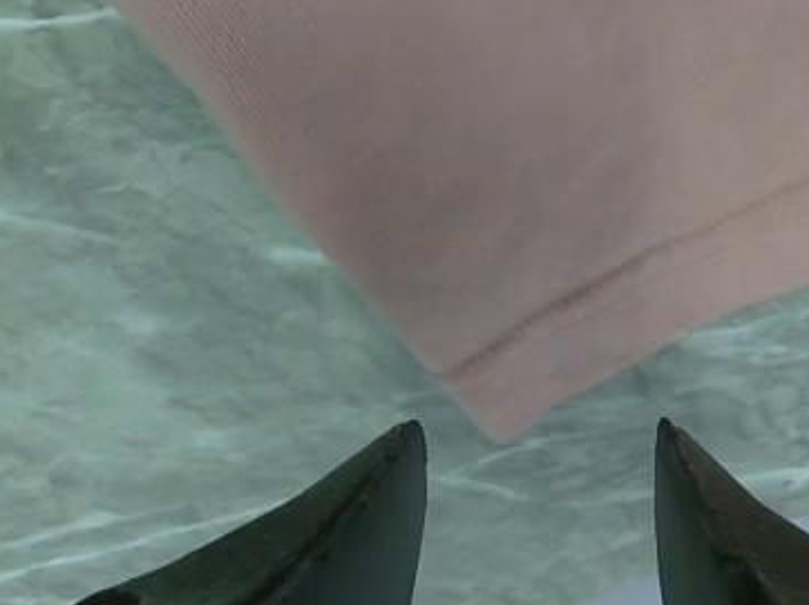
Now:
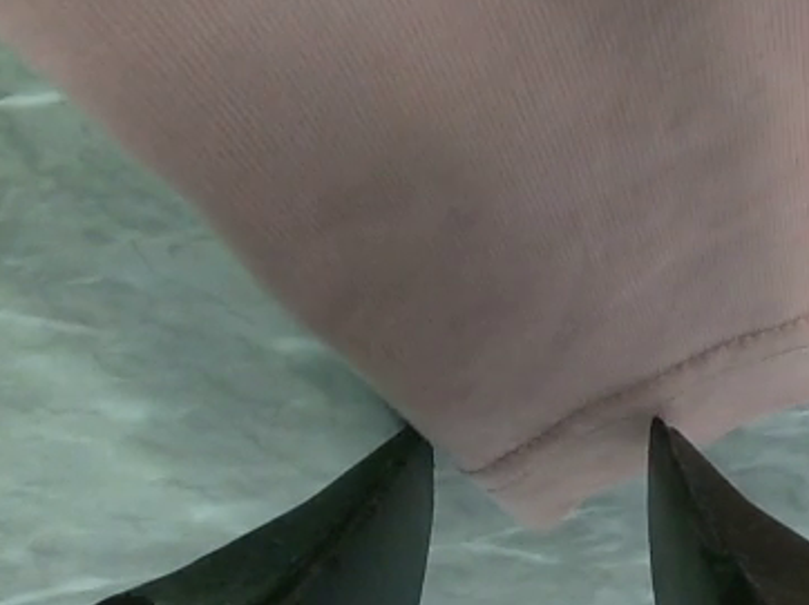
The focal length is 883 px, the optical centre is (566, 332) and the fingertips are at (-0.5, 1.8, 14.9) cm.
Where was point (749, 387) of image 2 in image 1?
[678, 294]
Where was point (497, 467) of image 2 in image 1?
[464, 370]
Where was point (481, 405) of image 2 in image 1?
[447, 305]
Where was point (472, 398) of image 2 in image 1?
[439, 298]
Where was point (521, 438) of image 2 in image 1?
[483, 342]
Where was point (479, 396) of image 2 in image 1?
[445, 296]
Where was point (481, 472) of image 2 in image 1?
[450, 374]
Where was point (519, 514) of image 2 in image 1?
[485, 422]
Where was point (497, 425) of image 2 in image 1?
[462, 326]
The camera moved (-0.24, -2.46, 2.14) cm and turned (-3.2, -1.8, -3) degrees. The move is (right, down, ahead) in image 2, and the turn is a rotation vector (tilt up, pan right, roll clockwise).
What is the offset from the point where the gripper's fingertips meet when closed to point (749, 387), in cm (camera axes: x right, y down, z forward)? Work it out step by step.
Match in image 1: (678, 294)
Lens distortion: small
Without the rotation = (678, 294) rotated by (3.2, 1.8, 3) degrees = (710, 251)
Shift in y = 251 - 387 = -136 px
Pixels from centre = 251 - 332 = -81 px
Depth = (focal length * move down - pixels from centre * move ahead) / shift = (883 * (-2.46) - (-81) * 2.14) / (-136) = (-2172.18 - (-173.34)) / (-136) = -1998.84 / (-136) = 14.7 cm
Right of the camera = (x - centre x) * depth / focal length = (749 - 566) * 14.7 / 883 = 3.0 cm
Down from the camera = (y - centre y) * depth / focal length = (387 - 332) * 14.7 / 883 = 0.9 cm
Offset = (right, down, depth) - fingertips = (3.0, 0.9, 14.7) - (-0.5, 1.8, 14.9) = (3.5, -0.9, -0.2) cm
Between the fingers? maybe
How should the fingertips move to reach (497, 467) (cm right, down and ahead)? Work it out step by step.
Match in image 1: (464, 370)
Lens distortion: small
Without the rotation = (464, 370) rotated by (3.2, 1.8, 3) degrees = (492, 316)
Shift in y = 316 - 467 = -151 px
Pixels from centre = 316 - 332 = -16 px
Depth = (focal length * move down - pixels from centre * move ahead) / shift = (883 * (-2.46) - (-16) * 2.14) / (-151) = (-2172.18 - (-34.24)) / (-151) = -2137.94 / (-151) = 14.2 cm
Right of the camera = (x - centre x) * depth / focal length = (497 - 566) * 14.2 / 883 = -1.1 cm
Down from the camera = (y - centre y) * depth / focal length = (467 - 332) * 14.2 / 883 = 2.2 cm
Offset = (right, down, depth) - fingertips = (-1.1, 2.2, 14.2) - (-0.5, 1.8, 14.9) = (-0.6, 0.4, -0.7) cm
Between the fingers? yes
